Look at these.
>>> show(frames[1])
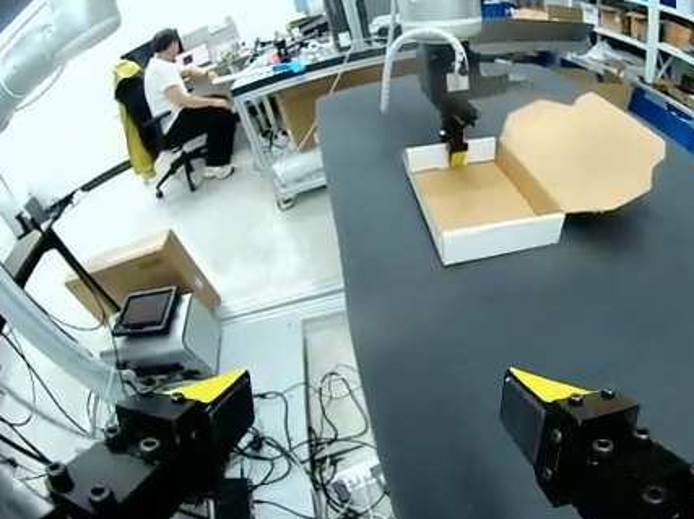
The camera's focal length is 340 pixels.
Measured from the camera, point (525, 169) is thirty-eight centimetres away.
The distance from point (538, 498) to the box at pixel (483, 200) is thirty-five centimetres.
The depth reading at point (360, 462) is eighty-six centimetres.
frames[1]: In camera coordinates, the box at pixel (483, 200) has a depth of forty-one centimetres.
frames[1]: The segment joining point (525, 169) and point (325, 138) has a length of thirty-nine centimetres.
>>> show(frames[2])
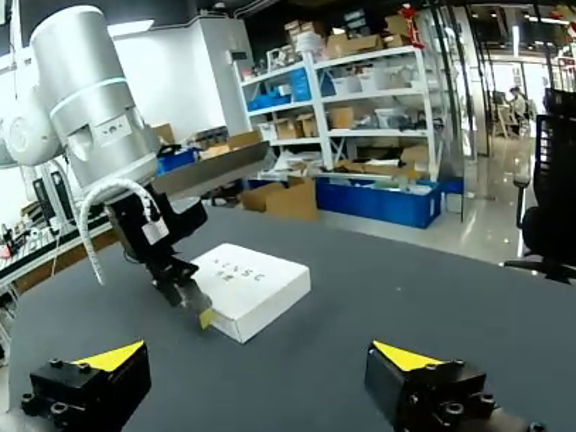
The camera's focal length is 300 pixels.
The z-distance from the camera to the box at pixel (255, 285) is forty centimetres.
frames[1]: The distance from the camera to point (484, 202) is forty-one centimetres.
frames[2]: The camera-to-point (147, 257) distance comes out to thirty-two centimetres.
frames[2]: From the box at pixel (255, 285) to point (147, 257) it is fifteen centimetres.
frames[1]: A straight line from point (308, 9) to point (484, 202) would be one hundred sixty-five centimetres long.
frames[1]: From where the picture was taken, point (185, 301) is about one hundred six centimetres away.
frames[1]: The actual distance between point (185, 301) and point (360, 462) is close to seventy-five centimetres.
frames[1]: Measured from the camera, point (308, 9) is one hundred forty-three centimetres away.
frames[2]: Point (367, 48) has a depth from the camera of two hundred twenty-nine centimetres.
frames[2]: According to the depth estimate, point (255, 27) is three hundred seventy-two centimetres from the camera.
